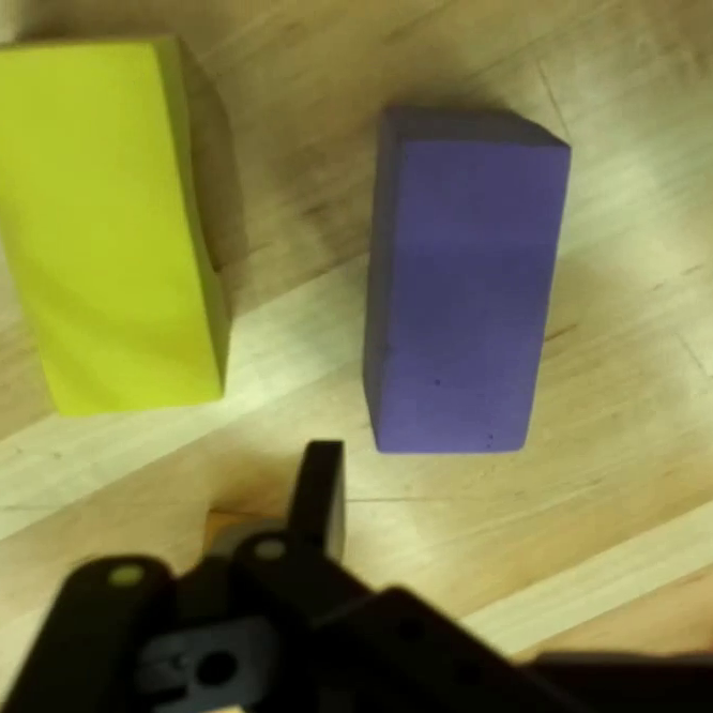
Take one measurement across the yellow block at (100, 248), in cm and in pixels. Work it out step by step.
Actual size: about 7.6 cm
Edges: (69, 41), (125, 411)
Apparent size = sqrt((125 - 69)^2 + (411 - 41)^2) = 374 px
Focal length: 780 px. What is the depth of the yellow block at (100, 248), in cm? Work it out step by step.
Depth = focal length * actual size / apparent size = 780 * 7.6 / 374 = 15.9 cm
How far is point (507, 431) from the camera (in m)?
0.196
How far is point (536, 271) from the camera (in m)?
0.177
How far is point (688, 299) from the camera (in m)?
0.227
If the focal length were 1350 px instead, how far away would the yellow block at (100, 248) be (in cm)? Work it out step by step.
Depth = focal length * actual size / apparent size = 1350 * 7.6 / 374 = 27.4 cm
